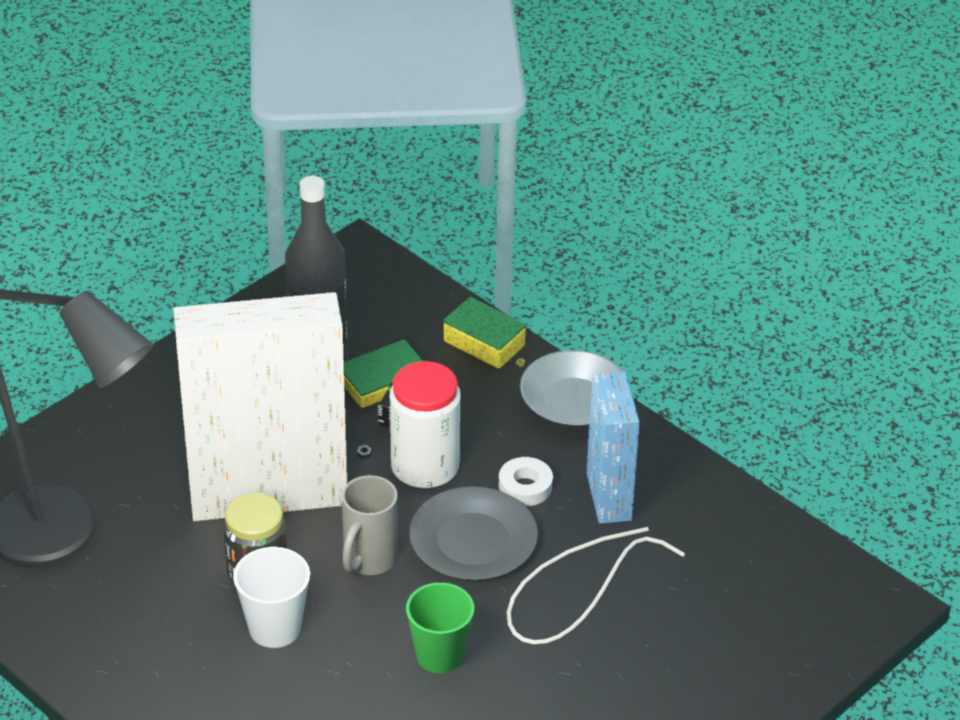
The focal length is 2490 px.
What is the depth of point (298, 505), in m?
3.078
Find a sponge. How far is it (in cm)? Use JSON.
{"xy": [484, 332], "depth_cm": 327.5}
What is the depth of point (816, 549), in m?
3.047
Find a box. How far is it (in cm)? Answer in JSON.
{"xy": [612, 447], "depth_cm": 298.7}
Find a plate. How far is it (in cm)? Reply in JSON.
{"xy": [564, 385], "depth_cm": 325.2}
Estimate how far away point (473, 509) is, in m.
3.080
